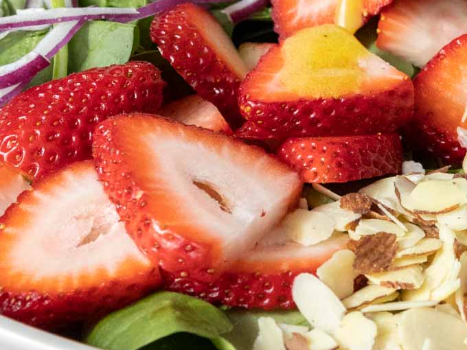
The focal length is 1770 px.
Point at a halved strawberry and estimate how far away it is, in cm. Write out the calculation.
Pixel: (189, 189)
Endpoints: (95, 154), (278, 222)
Apparent size = sqrt((278 - 95)^2 + (222 - 154)^2) = 195 px
Actual size ≈ 3.8 cm
Depth = focal length * actual size / apparent size = 1770 * 3.8 / 195 = 34.5 cm
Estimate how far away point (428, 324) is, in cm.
32.5
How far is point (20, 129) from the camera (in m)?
0.358
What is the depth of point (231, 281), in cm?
33.6
